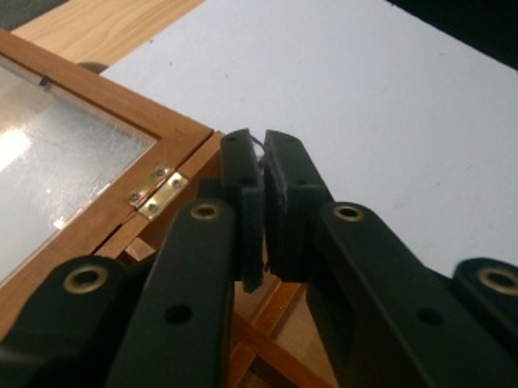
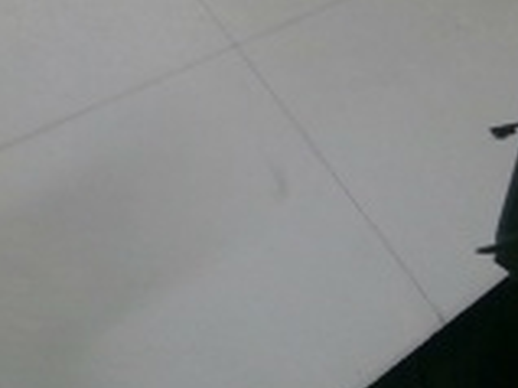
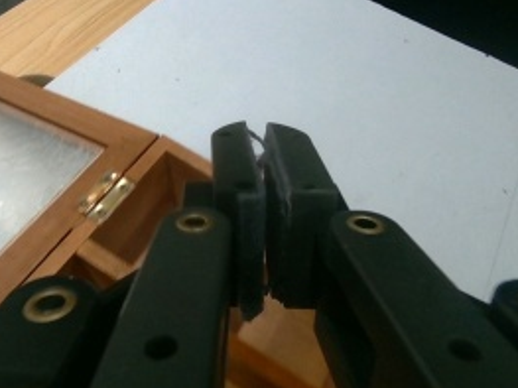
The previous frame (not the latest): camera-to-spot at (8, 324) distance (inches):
6.6
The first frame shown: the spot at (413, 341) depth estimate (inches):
2.0
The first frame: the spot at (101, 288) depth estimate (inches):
2.4
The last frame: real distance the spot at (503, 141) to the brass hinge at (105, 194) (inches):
11.0
